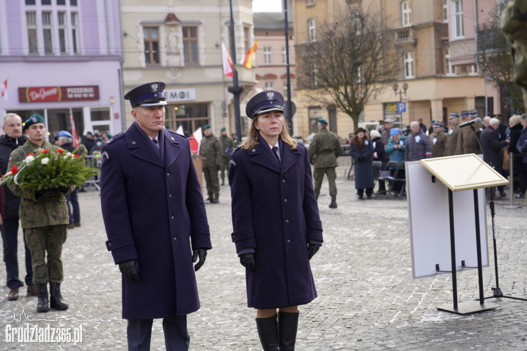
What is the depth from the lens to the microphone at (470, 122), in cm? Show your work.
Edge pixels: (459, 125), (481, 120)
Physical size across the view: about 23.3 cm
Apparent size = sqrt((481 - 459)^2 + (125 - 120)^2) = 23 px
Focal length: about 700 px
Depth = focal length * physical size / apparent size = 700 * 23.3 / 23 = 709.1 cm
